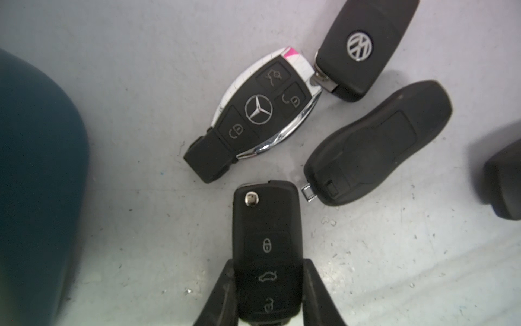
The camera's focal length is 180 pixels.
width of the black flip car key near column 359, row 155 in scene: 3 centimetres
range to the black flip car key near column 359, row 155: 8 centimetres
